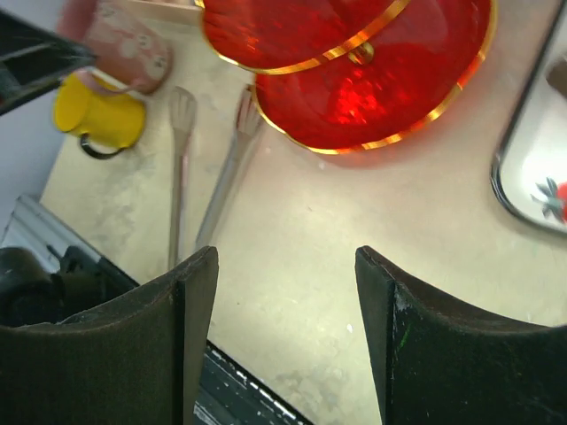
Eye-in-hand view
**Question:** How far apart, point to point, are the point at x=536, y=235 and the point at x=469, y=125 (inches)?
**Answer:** 4.2 inches

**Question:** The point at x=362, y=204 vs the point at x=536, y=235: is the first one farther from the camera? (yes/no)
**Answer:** yes

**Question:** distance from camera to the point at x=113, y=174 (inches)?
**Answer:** 20.6 inches

